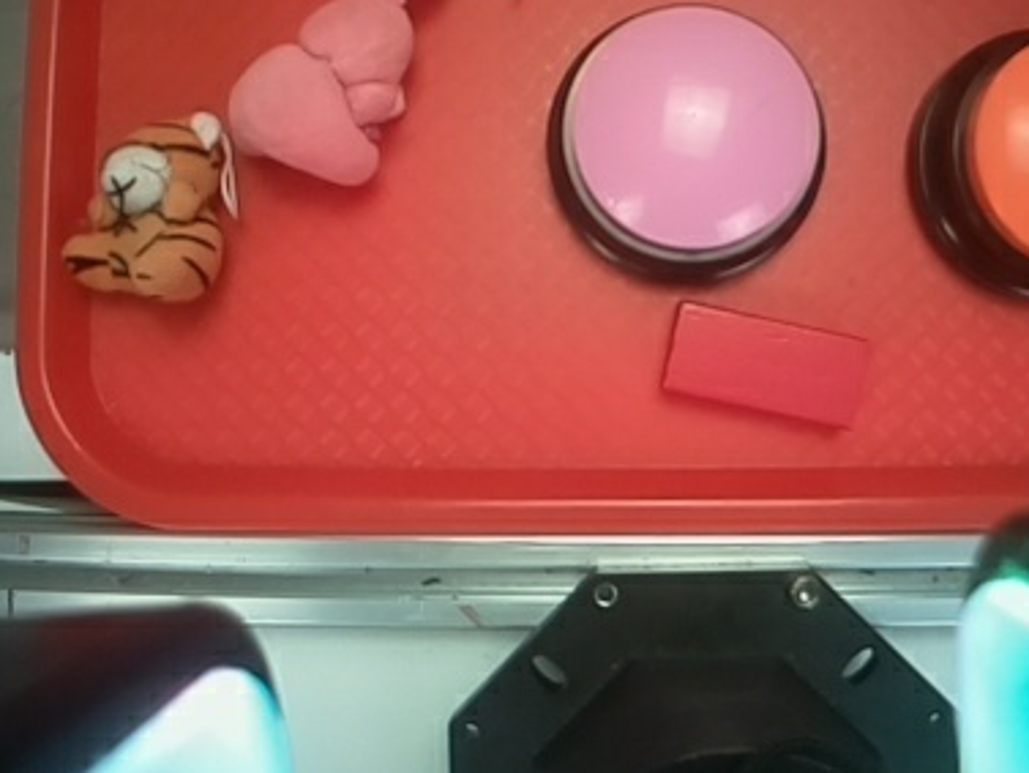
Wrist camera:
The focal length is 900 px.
width check, the pink button vs 10 cm: is it wider no
i need the depth for the pink button about 26.2 cm
